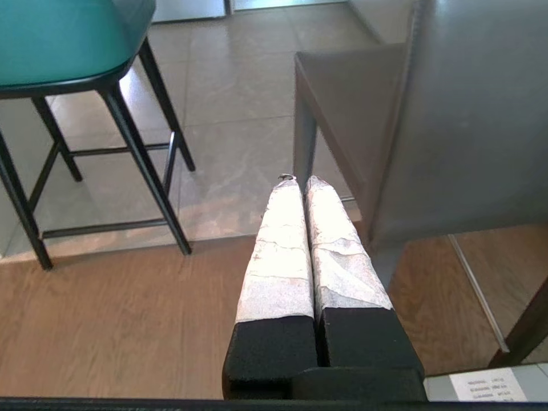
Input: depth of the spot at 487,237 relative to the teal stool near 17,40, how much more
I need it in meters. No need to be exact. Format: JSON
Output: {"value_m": 0.5}
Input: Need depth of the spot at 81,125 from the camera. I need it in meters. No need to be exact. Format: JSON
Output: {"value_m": 1.5}
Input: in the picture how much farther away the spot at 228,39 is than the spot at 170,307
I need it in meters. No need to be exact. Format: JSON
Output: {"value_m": 1.1}
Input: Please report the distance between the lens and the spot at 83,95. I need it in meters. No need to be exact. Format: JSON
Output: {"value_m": 1.7}
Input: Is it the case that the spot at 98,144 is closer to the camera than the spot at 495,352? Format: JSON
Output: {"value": false}
